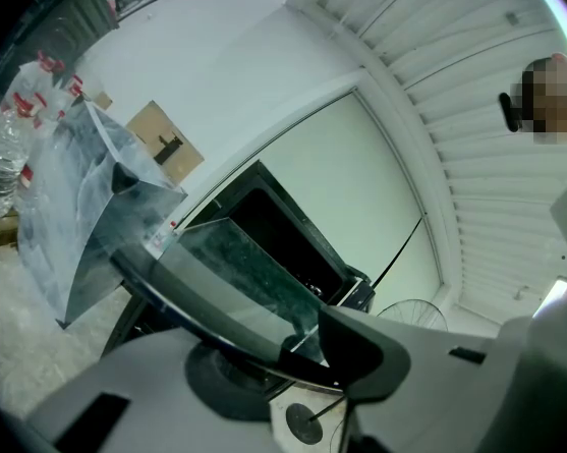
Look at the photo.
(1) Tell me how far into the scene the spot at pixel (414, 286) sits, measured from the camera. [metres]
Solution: 1.651 metres
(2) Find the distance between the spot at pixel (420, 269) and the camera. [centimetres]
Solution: 165.3 centimetres
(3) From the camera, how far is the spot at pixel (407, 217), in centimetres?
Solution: 148.4 centimetres
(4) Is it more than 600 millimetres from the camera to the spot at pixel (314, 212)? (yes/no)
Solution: yes
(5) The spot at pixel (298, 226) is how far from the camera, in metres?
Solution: 0.304 metres
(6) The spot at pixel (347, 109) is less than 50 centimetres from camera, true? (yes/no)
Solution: no
